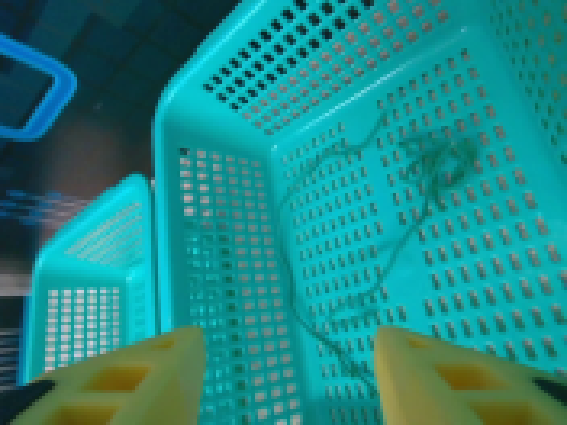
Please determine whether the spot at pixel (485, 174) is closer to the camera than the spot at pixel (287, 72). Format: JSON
{"estimate": true}
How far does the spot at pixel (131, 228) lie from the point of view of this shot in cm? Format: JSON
{"estimate_cm": 35.2}
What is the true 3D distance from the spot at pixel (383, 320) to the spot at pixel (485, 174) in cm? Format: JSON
{"estimate_cm": 11.5}
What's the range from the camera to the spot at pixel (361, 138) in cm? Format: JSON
{"estimate_cm": 26.9}
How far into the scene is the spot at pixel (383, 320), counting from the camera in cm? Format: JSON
{"estimate_cm": 23.6}
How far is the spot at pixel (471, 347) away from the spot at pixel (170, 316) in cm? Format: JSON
{"estimate_cm": 18.5}
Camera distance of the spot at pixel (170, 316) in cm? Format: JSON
{"estimate_cm": 22.4}
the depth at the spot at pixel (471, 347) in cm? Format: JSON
{"estimate_cm": 19.9}
